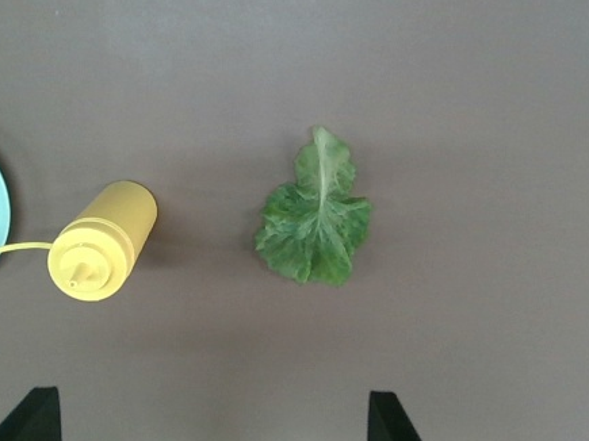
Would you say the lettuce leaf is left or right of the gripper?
right

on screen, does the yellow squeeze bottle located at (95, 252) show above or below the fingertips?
above

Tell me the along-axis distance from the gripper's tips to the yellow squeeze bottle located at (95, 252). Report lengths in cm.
23.3 centimeters

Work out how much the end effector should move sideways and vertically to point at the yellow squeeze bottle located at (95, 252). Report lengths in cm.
left 10.6 centimeters, then up 0.4 centimeters

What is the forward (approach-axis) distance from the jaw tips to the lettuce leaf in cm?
38.8 centimeters

